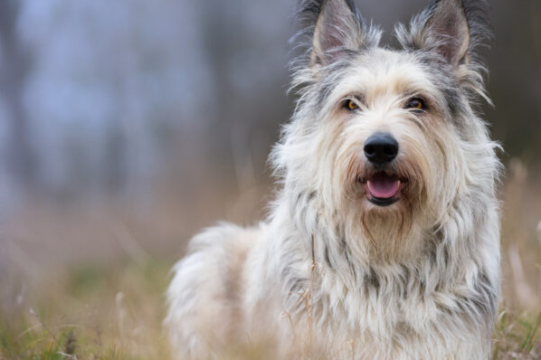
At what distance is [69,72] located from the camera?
15559 mm

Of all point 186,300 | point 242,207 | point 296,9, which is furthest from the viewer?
point 242,207

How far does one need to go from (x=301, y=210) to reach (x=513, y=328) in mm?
1557

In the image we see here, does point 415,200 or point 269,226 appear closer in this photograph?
point 415,200

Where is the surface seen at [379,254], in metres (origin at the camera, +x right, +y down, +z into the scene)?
(0.61, 0.41, 3.37)

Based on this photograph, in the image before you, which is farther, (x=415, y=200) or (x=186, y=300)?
(x=186, y=300)

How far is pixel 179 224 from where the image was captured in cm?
1032

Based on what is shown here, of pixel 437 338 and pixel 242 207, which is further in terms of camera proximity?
pixel 242 207

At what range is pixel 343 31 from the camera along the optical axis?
3901 millimetres

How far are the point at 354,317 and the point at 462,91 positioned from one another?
1.57 metres

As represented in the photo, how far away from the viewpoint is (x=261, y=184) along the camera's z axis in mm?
8819

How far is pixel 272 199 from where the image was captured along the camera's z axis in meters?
4.53

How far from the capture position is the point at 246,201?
6.67 meters

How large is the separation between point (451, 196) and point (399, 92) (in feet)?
2.21

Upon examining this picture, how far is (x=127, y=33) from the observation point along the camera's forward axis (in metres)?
14.9

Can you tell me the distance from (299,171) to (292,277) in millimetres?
617

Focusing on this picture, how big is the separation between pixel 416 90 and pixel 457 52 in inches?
20.7

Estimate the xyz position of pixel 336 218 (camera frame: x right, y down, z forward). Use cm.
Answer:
(36, 21, 338)

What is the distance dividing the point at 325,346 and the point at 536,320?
148 cm

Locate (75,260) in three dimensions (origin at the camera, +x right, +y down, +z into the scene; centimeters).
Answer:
(-277, 115, 905)

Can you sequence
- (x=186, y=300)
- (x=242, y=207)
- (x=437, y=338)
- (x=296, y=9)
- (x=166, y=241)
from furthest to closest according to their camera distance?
(x=166, y=241) → (x=242, y=207) → (x=186, y=300) → (x=296, y=9) → (x=437, y=338)

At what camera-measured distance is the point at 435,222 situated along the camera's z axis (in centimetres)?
336

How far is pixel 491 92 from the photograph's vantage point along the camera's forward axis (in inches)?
494
